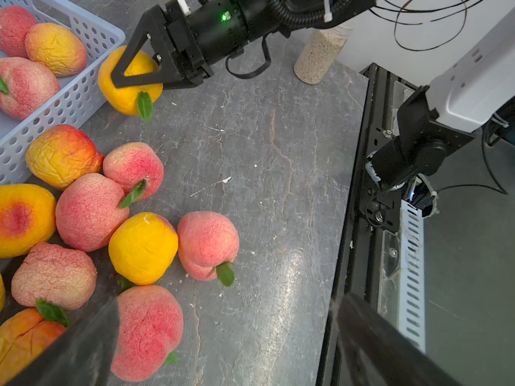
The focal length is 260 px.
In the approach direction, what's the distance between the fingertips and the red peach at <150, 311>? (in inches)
The fingertips would come level with the red peach at <150, 311> after a forward move of 3.0 inches.

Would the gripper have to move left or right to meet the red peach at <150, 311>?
The side of the gripper that the red peach at <150, 311> is on is the left.

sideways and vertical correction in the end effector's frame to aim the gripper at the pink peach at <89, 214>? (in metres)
The alignment correction needed for the pink peach at <89, 214> in the tool frame is 0.133 metres to the left and 0.066 metres down.

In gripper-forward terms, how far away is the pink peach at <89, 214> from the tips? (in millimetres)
Along the tool axis, the pink peach at <89, 214> sits beyond the tool tip by 136 millimetres.

